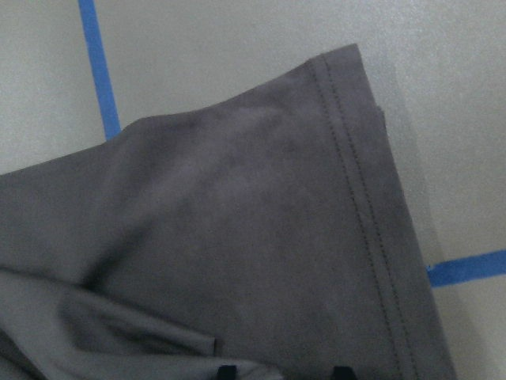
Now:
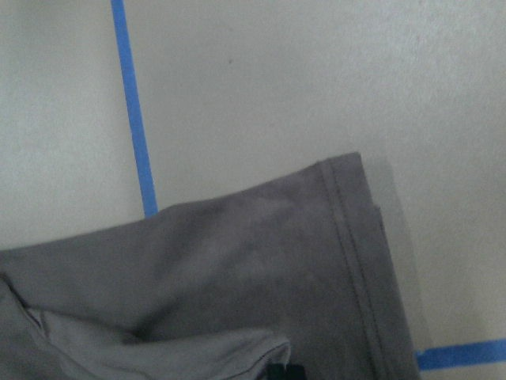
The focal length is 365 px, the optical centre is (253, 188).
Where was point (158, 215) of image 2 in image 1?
[121, 134]
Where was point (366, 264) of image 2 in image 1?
[367, 170]
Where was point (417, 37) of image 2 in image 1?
out of view
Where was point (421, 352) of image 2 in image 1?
[432, 267]
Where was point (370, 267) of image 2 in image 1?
[372, 174]
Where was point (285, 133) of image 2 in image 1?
[270, 33]
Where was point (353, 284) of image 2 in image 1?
[353, 195]
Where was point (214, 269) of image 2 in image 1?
[190, 191]
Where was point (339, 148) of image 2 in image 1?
[333, 46]
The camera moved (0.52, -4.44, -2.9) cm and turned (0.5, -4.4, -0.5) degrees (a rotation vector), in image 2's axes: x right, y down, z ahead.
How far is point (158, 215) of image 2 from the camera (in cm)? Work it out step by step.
In image 1: (121, 134)
Lens distortion: small
Corrected for the turn = (121, 134) rotated by (-0.5, 4.4, 0.5) degrees = (152, 138)
Shift in y = 138 - 215 = -77 px
Pixels from centre = 138 - 188 = -50 px
Depth = (focal length * move down - pixels from centre * move ahead) / shift = (365 * (-4.44) - (-50) * (-2.9)) / (-77) = (-1620.6 - 145) / (-77) = -1765.6 / (-77) = 22.9 cm
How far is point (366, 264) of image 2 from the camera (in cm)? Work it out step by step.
In image 1: (367, 170)
Lens distortion: small
Corrected for the turn = (367, 170) rotated by (-0.5, 4.4, 0.5) degrees = (399, 174)
Shift in y = 174 - 264 = -90 px
Pixels from centre = 174 - 188 = -14 px
Depth = (focal length * move down - pixels from centre * move ahead) / shift = (365 * (-4.44) - (-14) * (-2.9)) / (-90) = (-1620.6 - 40.6) / (-90) = -1661.2 / (-90) = 18.5 cm
